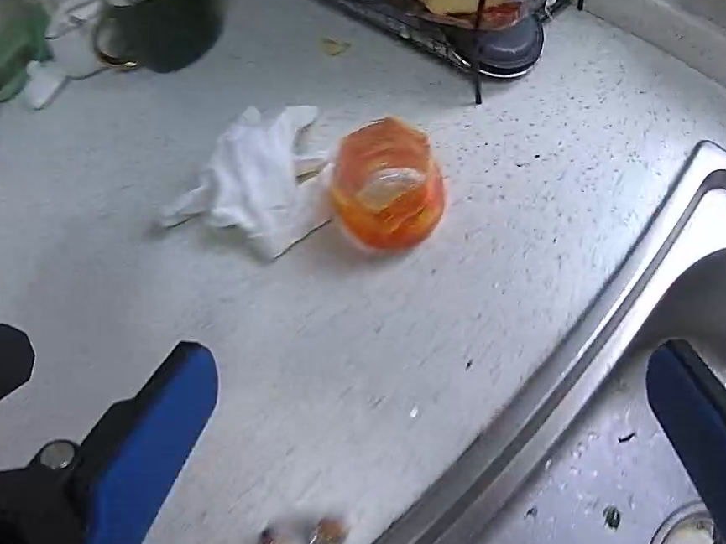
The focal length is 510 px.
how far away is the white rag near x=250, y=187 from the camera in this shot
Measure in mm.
Looks like 293 mm.
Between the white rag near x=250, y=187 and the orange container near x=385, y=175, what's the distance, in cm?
It comes to 9.2 cm.
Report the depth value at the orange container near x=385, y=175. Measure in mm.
It's 260 mm away.
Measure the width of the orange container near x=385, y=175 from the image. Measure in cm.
I'd say 6.0 cm.
